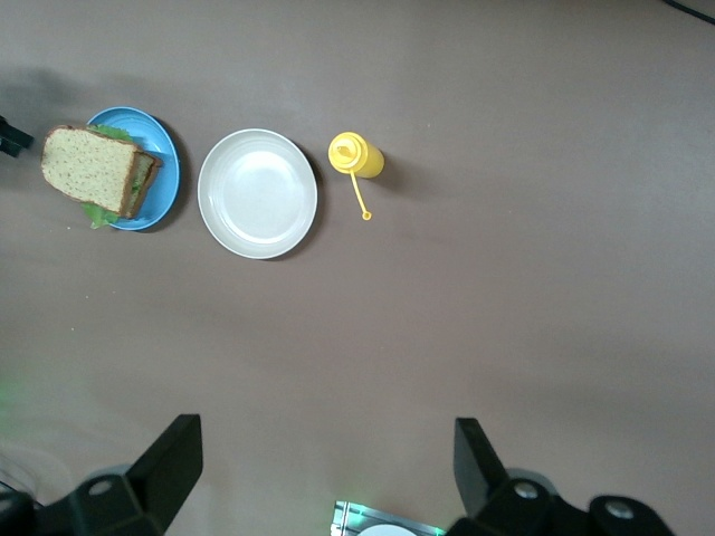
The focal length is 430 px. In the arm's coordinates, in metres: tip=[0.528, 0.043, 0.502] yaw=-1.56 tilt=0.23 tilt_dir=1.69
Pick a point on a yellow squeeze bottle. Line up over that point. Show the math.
Yellow squeeze bottle: at (353, 155)
Going straight down, the gripper lands at: (424, 262)
Gap right in the picture ≈ -0.071 m
Gap up in the picture ≈ 0.143 m
Picture right, in the arm's axes = (cos(yaw), sin(yaw)) = (cos(-1.56), sin(-1.56)) = (0.011, -1.000)
Picture up, in the arm's axes = (-sin(yaw), cos(yaw)) = (1.000, 0.011)
Move = gap right * picture right + gap up * picture up = -0.071 * (0.011, -1.000) + 0.143 * (1.000, 0.011) = (0.142, 0.073) m
Target = tip + move = (0.528, 0.043) + (0.142, 0.073) = (0.670, 0.116) m
Distance to move = sqrt(0.142^2 + 0.073^2) = 0.160 m
Lined up already (within 0.02 m)? 0.160 >= 0.02, so no
